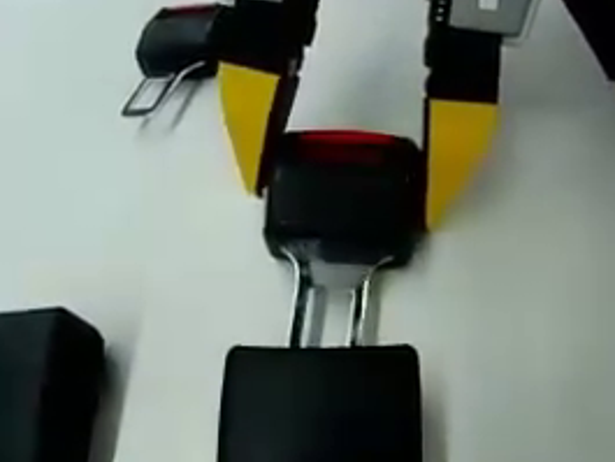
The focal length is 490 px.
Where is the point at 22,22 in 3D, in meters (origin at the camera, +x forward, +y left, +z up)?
(0.342, 0.239, 0.186)

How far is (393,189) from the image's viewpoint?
155 mm

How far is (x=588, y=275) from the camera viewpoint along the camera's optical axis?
150 millimetres

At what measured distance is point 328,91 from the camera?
21.7cm

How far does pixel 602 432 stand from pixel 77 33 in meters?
0.365

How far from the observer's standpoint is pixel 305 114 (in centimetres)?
20.9

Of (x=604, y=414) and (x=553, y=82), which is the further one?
(x=553, y=82)

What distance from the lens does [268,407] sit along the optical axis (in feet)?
0.358

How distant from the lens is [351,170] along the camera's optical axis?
0.521 feet

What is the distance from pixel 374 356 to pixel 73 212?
0.147m

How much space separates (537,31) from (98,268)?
24.9 cm

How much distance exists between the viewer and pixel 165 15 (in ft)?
0.791

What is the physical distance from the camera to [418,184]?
16.0 centimetres

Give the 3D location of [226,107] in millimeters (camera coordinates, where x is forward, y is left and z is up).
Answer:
(161, 27, 42)

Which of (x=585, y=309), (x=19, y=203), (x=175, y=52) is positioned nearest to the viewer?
(x=585, y=309)

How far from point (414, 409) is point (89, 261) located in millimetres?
134

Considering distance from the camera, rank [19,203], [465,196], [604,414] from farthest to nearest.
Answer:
[19,203] > [465,196] > [604,414]

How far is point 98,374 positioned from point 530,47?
248mm

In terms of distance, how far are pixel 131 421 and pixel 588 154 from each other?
201mm

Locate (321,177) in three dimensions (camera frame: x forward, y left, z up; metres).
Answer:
(0.159, -0.005, 0.017)

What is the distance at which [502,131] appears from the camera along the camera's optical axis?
0.631ft

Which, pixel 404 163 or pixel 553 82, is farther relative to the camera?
pixel 553 82
